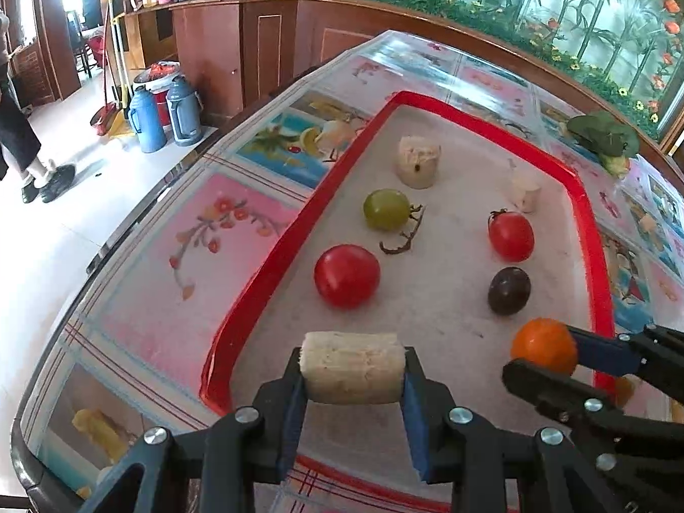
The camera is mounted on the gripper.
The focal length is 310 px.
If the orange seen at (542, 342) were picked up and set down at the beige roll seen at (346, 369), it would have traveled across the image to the left.
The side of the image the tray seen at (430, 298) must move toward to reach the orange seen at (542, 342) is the right.
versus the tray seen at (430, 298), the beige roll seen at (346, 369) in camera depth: closer
